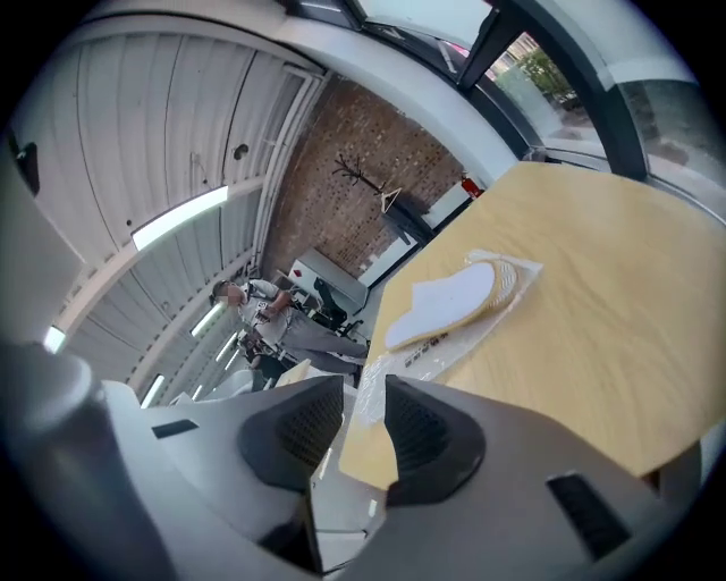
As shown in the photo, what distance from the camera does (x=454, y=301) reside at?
9.12 inches

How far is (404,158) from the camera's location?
6.147ft

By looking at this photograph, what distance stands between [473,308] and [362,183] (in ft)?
8.652

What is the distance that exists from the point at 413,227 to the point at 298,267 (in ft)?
6.661

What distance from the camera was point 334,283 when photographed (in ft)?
10.075

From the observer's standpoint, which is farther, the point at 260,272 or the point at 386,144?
the point at 260,272

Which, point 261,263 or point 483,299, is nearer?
point 483,299

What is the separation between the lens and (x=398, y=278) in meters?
0.610

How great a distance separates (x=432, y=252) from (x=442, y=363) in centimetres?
35.6

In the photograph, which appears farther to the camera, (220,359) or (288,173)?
(220,359)

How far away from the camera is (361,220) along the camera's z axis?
268.3 cm

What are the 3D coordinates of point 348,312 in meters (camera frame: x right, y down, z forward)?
(-0.323, 0.407, 3.365)

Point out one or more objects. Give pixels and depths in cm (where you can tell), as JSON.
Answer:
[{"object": "coat stand", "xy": [357, 176], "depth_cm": 198.0}, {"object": "brick wall", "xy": [374, 205], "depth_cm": 245.6}, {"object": "person", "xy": [245, 306]}]

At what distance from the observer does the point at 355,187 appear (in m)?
2.337

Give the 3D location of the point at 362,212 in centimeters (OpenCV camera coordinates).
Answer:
(-4.2, -126.7, 258.1)

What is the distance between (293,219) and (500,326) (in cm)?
348.2

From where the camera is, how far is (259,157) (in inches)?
77.94

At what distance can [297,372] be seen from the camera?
0.993m
